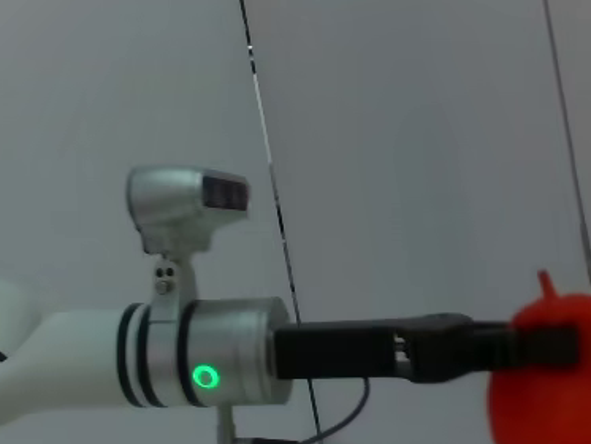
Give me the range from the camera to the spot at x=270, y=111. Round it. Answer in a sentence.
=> The spot at x=270, y=111 is at a depth of 103 centimeters.
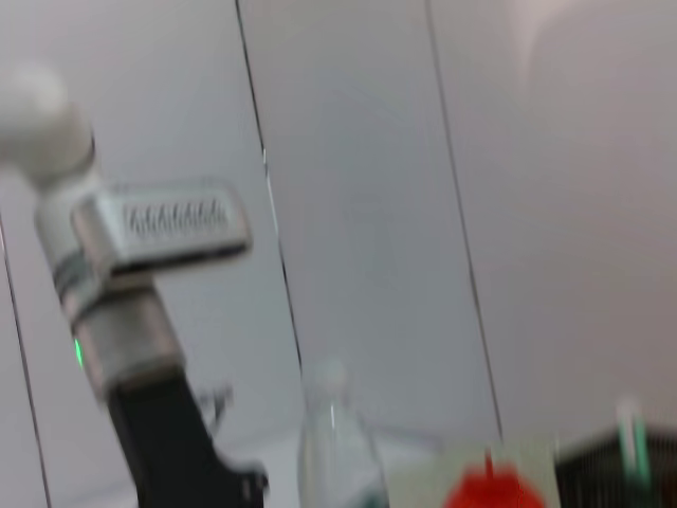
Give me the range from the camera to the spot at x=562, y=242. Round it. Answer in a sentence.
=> The spot at x=562, y=242 is at a depth of 66 centimeters.
